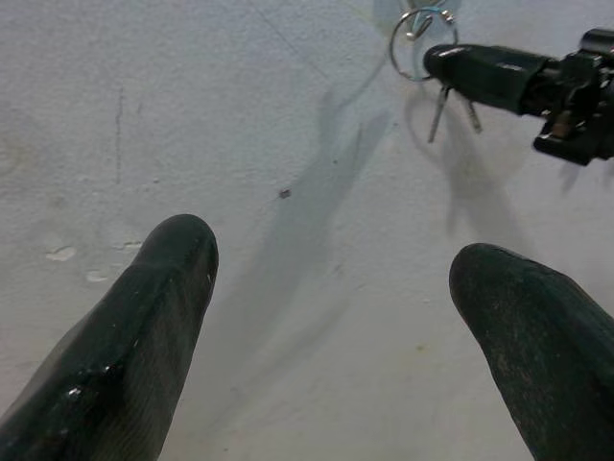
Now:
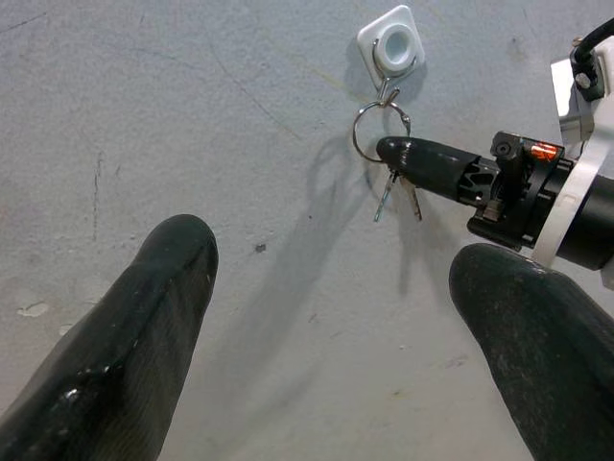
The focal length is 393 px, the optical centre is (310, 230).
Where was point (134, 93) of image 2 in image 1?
[154, 24]
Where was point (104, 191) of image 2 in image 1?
[126, 131]
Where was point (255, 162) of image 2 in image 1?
[279, 102]
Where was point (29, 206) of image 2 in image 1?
[52, 145]
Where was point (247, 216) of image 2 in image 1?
[272, 160]
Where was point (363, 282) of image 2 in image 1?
[388, 232]
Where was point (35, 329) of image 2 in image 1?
[63, 274]
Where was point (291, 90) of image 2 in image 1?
[316, 22]
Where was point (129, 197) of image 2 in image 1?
[152, 137]
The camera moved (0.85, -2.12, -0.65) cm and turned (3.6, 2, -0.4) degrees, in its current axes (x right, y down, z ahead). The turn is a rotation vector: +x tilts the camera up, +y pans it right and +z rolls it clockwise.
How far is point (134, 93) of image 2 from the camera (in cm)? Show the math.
Match in image 1: (154, 24)
Lens distortion: small
Without the rotation = (154, 24) rotated by (-3.6, -2, 0.4) degrees = (144, 51)
Parallax in y = 51 − 93 = -42 px
Pixels from centre = 51 − 230 = -179 px
Depth = (focal length × move down − pixels from centre × move ahead) / parallax = (393 × (-2.12) − (-179) × (-0.65)) / (-42) = (-833.16 − 116.35) / (-42) = -949.51 / (-42) = 22.6 cm
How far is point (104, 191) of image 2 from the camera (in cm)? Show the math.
Match in image 1: (126, 131)
Lens distortion: small
Without the rotation = (126, 131) rotated by (-3.6, -2, 0.4) degrees = (112, 154)
Parallax in y = 154 − 191 = -37 px
Pixels from centre = 154 − 230 = -76 px
Depth = (focal length × move down − pixels from centre × move ahead) / parallax = (393 × (-2.12) − (-76) × (-0.65)) / (-37) = (-833.16 − 49.4) / (-37) = -882.56 / (-37) = 23.9 cm
